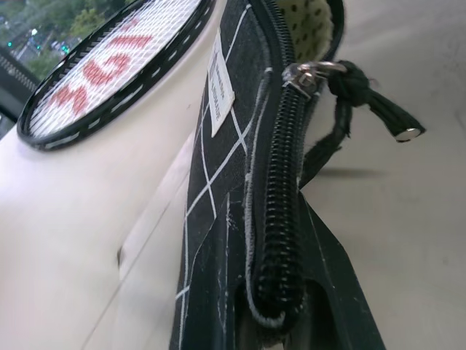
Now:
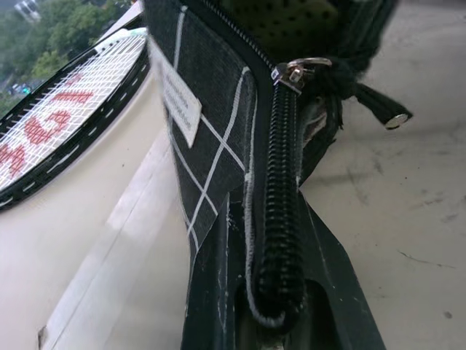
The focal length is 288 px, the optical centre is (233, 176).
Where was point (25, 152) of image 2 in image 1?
[87, 92]
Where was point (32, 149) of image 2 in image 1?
[94, 89]
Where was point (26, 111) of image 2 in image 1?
[85, 53]
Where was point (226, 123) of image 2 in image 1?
moved
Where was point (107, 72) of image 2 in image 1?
[166, 16]
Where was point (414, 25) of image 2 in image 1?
out of view
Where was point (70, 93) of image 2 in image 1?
[127, 37]
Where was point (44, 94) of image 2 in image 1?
[100, 38]
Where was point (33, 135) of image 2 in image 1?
[93, 76]
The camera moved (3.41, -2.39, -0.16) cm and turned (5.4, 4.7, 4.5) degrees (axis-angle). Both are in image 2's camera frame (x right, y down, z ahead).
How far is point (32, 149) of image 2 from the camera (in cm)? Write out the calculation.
In image 1: (94, 89)
Lens distortion: small
Without the rotation = (94, 89) rotated by (-5.4, -4.7, -4.5) degrees = (62, 127)
Disparity in x = 62 − 32 = 30 px
Pixels from centre = 62 − 233 = -171 px
Depth = (focal length × move right − pixels from centre × move ahead) / disparity = (288 × 3.41 − (-171) × (-0.16)) / 30 = (982.08 − 27.36) / 30 = 954.72 / 30 = 31.8 cm
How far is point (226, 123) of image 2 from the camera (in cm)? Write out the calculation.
In image 1: it moved, so can't triangulate
Estimated depth ≈ 9.9 cm
